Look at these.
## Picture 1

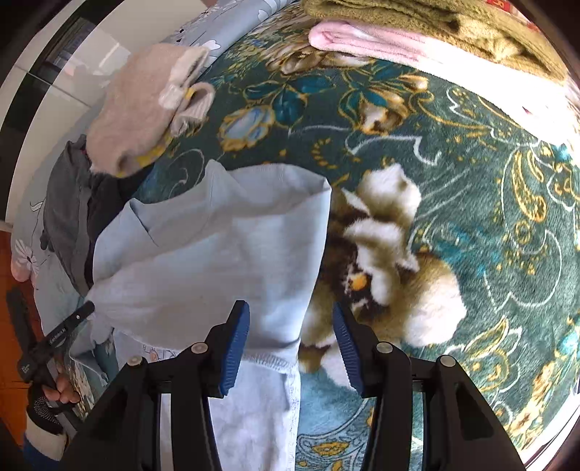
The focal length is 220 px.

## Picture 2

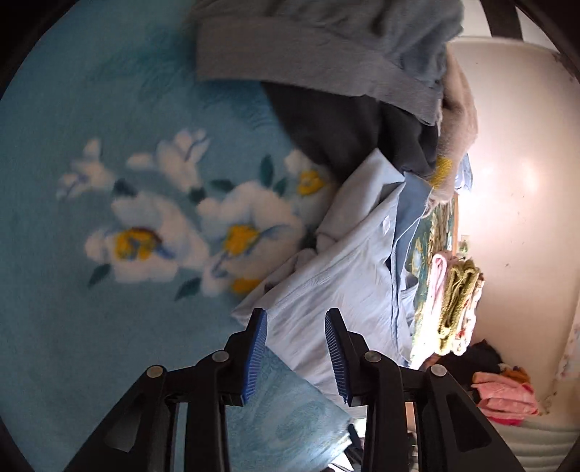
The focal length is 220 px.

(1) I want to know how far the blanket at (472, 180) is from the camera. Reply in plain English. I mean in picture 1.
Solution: The blanket at (472, 180) is at a depth of 11.5 cm.
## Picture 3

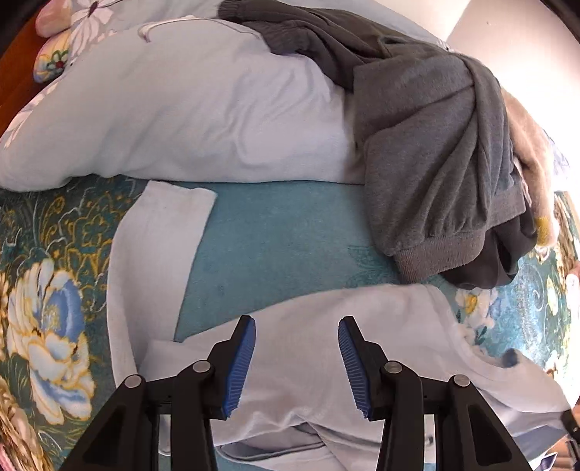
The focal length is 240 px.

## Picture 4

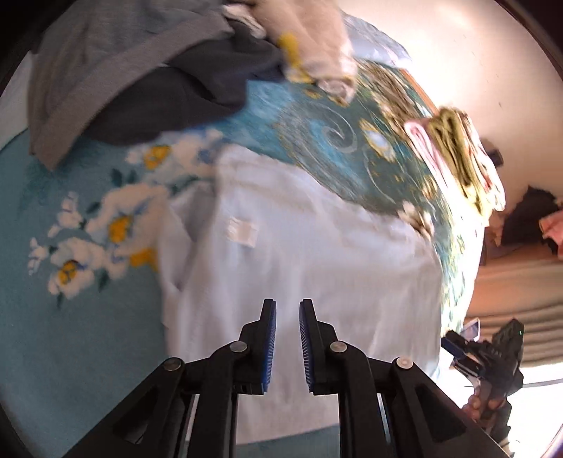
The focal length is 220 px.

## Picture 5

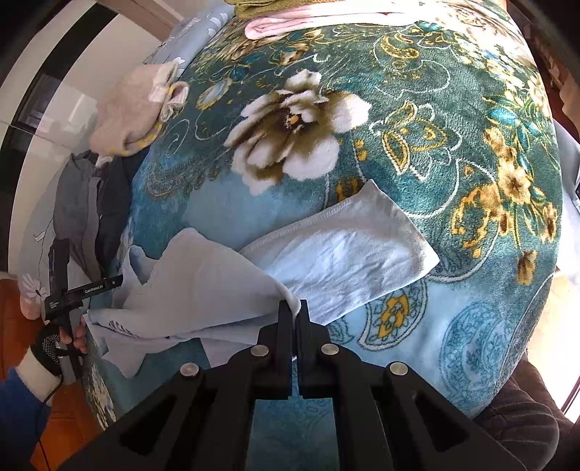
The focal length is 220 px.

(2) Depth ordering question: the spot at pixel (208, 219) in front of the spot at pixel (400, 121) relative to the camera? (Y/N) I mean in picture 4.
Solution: Y
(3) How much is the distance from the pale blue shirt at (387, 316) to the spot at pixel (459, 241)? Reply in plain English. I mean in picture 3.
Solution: The spot at pixel (459, 241) lies at a distance from the pale blue shirt at (387, 316) of about 10.2 cm.
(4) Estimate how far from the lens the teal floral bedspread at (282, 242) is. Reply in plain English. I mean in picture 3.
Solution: The teal floral bedspread at (282, 242) is at a depth of 22.0 cm.
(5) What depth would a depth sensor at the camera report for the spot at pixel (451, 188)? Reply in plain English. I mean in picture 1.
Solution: The camera is separated from the spot at pixel (451, 188) by 12.3 cm.
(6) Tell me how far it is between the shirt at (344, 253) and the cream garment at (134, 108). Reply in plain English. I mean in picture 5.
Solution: The distance from the shirt at (344, 253) to the cream garment at (134, 108) is 49.6 cm.
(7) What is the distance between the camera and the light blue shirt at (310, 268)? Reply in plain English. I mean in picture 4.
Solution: The z-distance from the camera to the light blue shirt at (310, 268) is 19.7 cm.
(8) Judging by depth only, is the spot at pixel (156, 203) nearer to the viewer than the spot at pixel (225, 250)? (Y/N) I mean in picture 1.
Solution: N
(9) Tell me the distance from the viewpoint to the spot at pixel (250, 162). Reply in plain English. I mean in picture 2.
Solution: The spot at pixel (250, 162) lies at roughly 12.3 cm from the camera.
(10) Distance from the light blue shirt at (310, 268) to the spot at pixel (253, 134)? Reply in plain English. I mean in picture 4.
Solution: The spot at pixel (253, 134) and the light blue shirt at (310, 268) sit about 15.3 cm from each other.
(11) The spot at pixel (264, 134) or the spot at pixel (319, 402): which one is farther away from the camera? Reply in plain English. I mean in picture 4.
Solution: Of the spot at pixel (264, 134) and the spot at pixel (319, 402), the one sitting further away is the spot at pixel (264, 134).
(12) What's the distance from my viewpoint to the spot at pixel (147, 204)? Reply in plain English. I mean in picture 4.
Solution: The distance between the camera and the spot at pixel (147, 204) comes out to 15.8 cm.
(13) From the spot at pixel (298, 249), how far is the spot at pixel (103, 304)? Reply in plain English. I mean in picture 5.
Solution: The Euclidean distance from the spot at pixel (298, 249) to the spot at pixel (103, 304) measures 51.2 cm.
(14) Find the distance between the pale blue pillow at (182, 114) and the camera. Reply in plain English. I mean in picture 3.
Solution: The pale blue pillow at (182, 114) has a depth from the camera of 17.9 cm.
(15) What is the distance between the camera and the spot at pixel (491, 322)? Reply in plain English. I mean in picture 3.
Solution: The spot at pixel (491, 322) appears at a camera distance of 21.5 cm.
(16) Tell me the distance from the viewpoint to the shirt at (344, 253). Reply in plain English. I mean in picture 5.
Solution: The shirt at (344, 253) has a depth from the camera of 14.2 cm.
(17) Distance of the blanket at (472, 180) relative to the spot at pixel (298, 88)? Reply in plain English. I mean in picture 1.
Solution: In the real scene, the spot at pixel (298, 88) and the blanket at (472, 180) are separated by 19.8 cm, point to point.
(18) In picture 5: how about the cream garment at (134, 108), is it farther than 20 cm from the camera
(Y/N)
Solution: Y
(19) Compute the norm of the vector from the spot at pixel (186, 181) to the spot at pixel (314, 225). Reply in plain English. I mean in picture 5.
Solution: The 3D distance between the spot at pixel (186, 181) and the spot at pixel (314, 225) comes to 20.1 cm.
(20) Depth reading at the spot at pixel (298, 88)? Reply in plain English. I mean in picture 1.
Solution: The distance from the camera to the spot at pixel (298, 88) is 20.0 cm.
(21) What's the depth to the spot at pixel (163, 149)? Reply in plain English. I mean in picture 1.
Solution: The spot at pixel (163, 149) has a depth from the camera of 28.8 cm.
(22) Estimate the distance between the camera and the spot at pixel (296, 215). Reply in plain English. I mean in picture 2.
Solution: The spot at pixel (296, 215) sits 15.4 cm from the camera.
